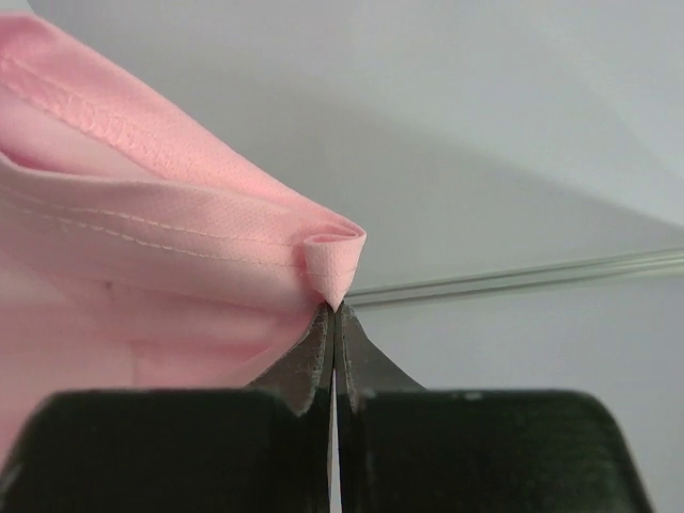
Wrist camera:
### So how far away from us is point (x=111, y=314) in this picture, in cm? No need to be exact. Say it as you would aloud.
nineteen centimetres

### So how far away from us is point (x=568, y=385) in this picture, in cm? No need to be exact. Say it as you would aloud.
fifty-seven centimetres

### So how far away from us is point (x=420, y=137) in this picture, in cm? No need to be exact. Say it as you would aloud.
fifty-eight centimetres

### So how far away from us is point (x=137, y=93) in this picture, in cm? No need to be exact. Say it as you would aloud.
sixteen centimetres

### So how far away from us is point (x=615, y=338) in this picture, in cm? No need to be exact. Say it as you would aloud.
fifty-nine centimetres

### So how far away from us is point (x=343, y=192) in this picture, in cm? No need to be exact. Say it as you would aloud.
sixty-five centimetres

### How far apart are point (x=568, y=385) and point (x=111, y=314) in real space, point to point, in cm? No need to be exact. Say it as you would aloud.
fifty-eight centimetres

